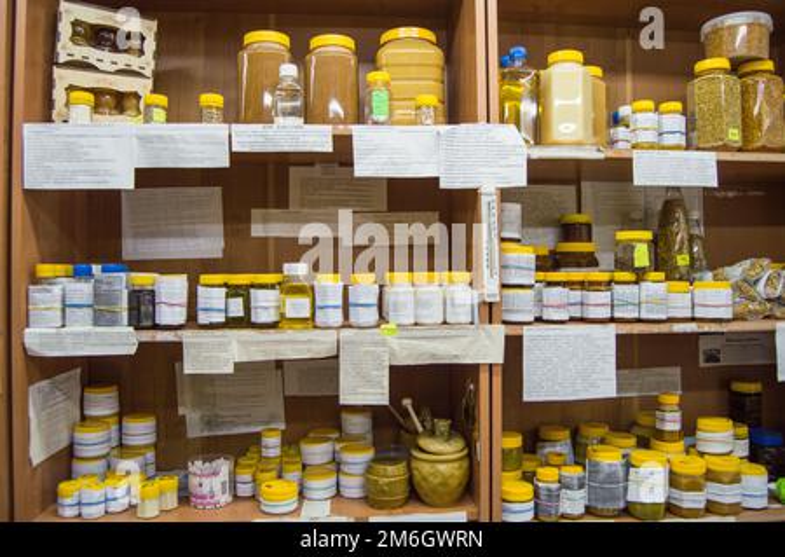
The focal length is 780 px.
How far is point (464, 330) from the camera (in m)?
1.712
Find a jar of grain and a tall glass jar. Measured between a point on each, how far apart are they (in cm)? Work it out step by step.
Jar of grain: at (714, 107), depth ≈ 183.8 cm
Tall glass jar: at (332, 81), depth ≈ 178.9 cm
Difference in the image plane ≈ 89.7 cm
Depth difference = 183.8 - 178.9 = 4.9 cm
Distance = √(difference in the image plane² + depth difference²) = √(89.7² + 4.9²) = 89.8 cm
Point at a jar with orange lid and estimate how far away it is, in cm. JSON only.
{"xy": [260, 74], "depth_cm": 179.0}
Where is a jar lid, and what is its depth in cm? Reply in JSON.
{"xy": [737, 21], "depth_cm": 189.6}
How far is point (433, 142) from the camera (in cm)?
170.7
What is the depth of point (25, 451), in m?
1.648
